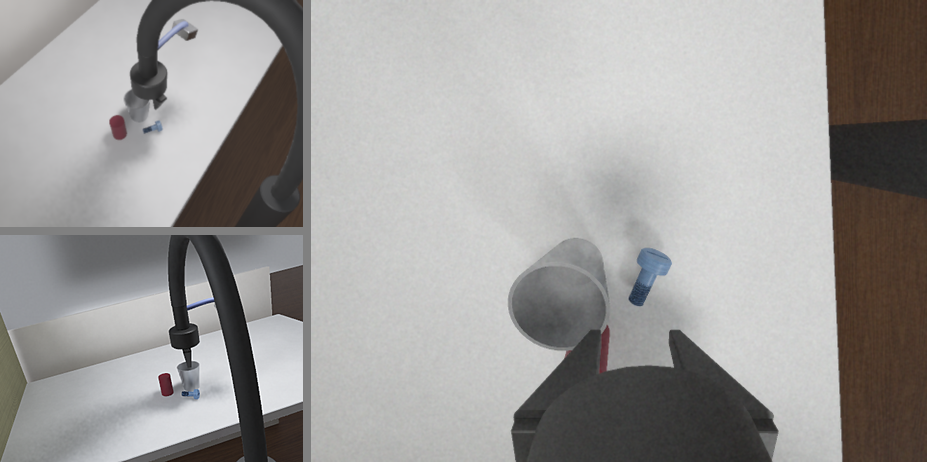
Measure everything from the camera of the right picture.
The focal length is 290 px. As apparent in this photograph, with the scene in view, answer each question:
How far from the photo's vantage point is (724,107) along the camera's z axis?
0.763 feet

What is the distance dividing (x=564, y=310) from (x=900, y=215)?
1.23m

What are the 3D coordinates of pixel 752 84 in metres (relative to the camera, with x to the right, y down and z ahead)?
(0.106, -0.116, 0.227)

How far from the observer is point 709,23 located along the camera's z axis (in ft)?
0.70

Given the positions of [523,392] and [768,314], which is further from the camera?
[523,392]

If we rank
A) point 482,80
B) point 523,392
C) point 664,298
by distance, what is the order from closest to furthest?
point 482,80
point 664,298
point 523,392

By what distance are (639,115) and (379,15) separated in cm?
21.2

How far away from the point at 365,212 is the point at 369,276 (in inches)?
2.67

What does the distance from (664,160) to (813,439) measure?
1.247 feet

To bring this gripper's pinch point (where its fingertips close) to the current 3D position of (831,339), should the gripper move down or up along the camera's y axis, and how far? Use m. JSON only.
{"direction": "down", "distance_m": 0.051}

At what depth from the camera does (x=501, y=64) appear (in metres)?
0.23

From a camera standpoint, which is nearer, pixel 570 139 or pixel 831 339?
pixel 570 139

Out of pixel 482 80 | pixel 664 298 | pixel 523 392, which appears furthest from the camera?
pixel 523 392

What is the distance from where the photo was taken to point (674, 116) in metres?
0.23

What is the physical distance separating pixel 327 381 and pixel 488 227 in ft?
0.95

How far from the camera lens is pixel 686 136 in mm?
240

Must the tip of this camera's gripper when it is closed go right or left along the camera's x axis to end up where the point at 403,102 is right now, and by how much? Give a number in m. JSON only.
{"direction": "left", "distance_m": 0.188}

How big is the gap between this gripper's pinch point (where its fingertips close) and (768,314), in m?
0.19

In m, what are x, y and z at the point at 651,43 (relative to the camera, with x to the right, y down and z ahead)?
(0.025, -0.145, 0.219)

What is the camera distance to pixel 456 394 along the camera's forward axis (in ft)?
1.10

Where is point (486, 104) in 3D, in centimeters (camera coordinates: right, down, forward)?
(-10.9, -10.5, 23.6)

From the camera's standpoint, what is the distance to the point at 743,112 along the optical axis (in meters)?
0.23

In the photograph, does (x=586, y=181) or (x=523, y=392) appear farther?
(x=523, y=392)

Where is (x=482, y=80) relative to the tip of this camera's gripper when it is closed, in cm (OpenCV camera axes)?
(-12.0, -18.5, 5.8)

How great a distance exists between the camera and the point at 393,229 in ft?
0.89

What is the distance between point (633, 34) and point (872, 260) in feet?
3.99

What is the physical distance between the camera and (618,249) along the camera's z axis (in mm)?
273
